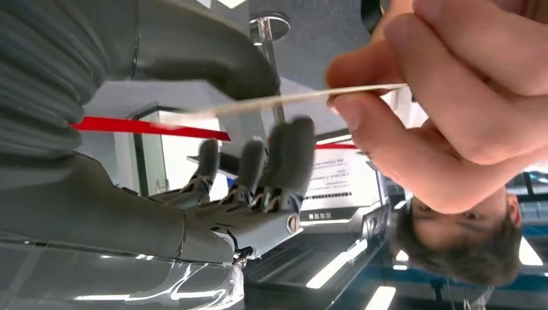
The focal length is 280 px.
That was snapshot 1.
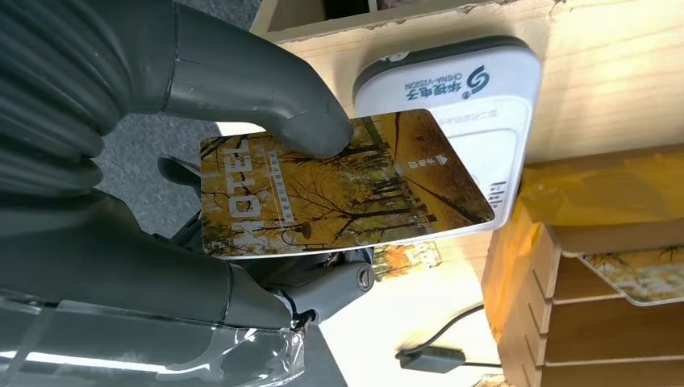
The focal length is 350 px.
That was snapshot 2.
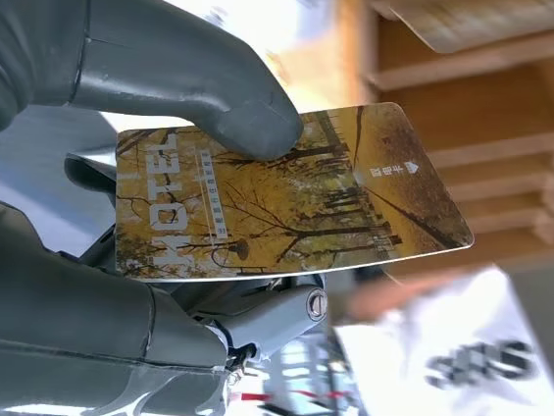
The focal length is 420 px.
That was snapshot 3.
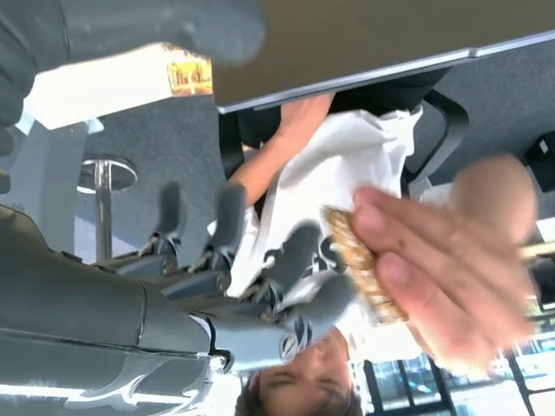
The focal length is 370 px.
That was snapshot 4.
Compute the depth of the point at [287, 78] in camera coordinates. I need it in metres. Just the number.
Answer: 0.21
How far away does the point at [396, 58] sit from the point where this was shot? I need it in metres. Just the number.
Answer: 0.20
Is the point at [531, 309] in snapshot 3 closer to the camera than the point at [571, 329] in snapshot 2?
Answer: Nope
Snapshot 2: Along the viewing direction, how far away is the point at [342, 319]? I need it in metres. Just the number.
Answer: 0.40
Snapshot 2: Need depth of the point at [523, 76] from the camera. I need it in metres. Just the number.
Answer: 0.16
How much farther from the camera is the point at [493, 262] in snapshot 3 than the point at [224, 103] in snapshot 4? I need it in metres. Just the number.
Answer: 0.05
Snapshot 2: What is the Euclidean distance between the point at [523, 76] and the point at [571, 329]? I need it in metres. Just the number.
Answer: 0.17
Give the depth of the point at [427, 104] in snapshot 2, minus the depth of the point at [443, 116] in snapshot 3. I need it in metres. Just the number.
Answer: -0.06
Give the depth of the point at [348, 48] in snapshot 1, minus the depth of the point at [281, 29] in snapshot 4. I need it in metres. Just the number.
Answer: 2.07
